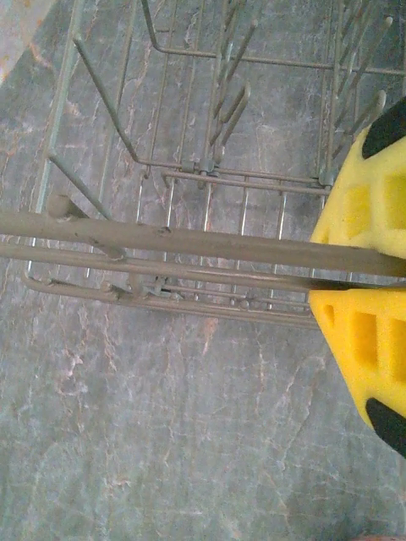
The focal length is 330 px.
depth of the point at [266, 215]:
12.2 inches.
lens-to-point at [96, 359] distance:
11.8 inches.
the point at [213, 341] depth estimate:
11.6 inches.
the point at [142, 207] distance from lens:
12.5 inches.
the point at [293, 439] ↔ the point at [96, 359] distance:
7.3 inches.
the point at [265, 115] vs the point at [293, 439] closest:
The point at [293, 439].
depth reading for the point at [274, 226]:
12.1 inches.
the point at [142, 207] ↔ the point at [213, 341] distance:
5.6 inches.
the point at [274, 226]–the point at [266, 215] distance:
0.5 inches.
